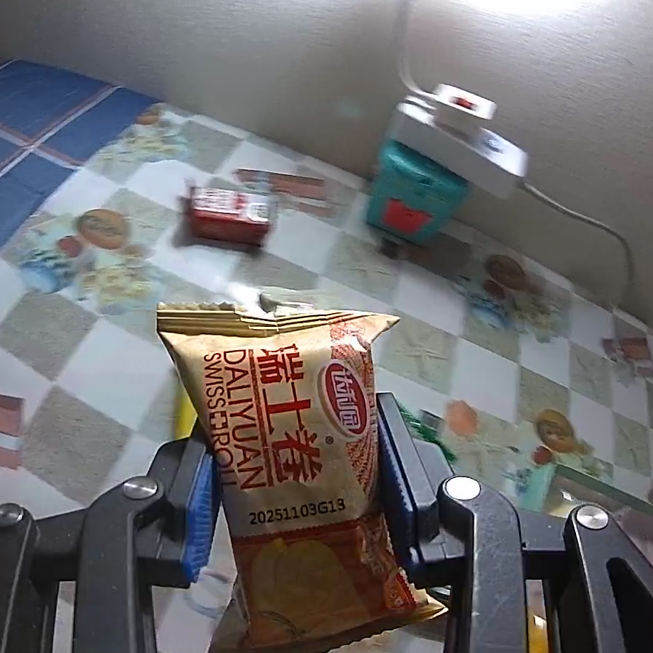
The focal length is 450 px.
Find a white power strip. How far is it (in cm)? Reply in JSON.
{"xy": [465, 134], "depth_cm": 33.2}
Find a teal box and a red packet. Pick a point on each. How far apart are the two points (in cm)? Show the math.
Teal box: pixel (414, 200), depth ≈ 36.9 cm
Red packet: pixel (229, 218), depth ≈ 35.1 cm
Gap across the image ≈ 15.6 cm
Depth gap = 36.9 − 35.1 = 1.8 cm
Distance = √(gap across the image² + depth gap²) = √(15.6² + 1.8²) = 15.7 cm
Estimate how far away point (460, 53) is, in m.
0.33
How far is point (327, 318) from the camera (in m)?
0.12
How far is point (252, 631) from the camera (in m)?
0.08
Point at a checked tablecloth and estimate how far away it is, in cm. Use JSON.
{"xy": [65, 345], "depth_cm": 28.0}
